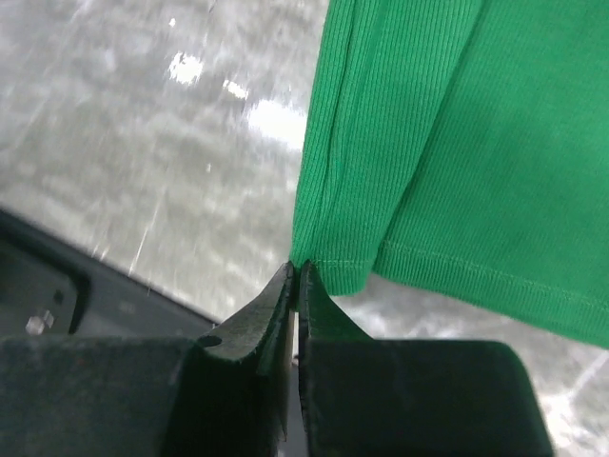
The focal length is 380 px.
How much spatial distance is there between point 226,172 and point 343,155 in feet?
0.187

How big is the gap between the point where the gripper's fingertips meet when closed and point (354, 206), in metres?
0.035

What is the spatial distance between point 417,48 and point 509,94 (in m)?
0.039

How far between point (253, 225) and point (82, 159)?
9.1 centimetres

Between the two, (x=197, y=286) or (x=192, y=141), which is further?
(x=197, y=286)

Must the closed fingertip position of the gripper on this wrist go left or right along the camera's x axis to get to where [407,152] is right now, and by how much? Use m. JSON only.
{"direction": "right", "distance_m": 0.043}

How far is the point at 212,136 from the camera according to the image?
16.6cm

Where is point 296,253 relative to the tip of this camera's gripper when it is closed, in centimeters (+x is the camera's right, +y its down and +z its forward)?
(-0.1, -0.7, 0.4)

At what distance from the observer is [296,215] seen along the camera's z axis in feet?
0.508

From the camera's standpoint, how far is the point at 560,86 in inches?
5.34

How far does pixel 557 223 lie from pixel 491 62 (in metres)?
0.071

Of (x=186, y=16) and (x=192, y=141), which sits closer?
(x=186, y=16)

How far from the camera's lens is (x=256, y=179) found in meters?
0.171

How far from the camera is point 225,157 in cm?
16.9

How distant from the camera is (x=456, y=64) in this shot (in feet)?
0.450

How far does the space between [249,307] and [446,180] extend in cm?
9.9

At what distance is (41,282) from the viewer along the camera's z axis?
8.17 inches

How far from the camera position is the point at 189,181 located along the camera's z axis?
0.177m

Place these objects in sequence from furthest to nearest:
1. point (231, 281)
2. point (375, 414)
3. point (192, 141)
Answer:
1. point (231, 281)
2. point (192, 141)
3. point (375, 414)

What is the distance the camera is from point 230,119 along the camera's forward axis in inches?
6.36

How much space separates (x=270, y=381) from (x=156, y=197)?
0.476 ft

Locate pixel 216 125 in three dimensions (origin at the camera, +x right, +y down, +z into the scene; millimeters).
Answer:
(-42, -44, 164)

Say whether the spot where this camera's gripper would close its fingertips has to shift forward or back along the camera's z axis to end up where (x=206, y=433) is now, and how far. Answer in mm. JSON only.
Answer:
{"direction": "back", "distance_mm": 110}

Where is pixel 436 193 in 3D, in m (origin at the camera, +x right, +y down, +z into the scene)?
(0.052, -0.014, 0.156)

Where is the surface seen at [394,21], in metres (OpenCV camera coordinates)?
(0.030, -0.075, 0.135)

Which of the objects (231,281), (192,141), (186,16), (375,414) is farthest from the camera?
(231,281)
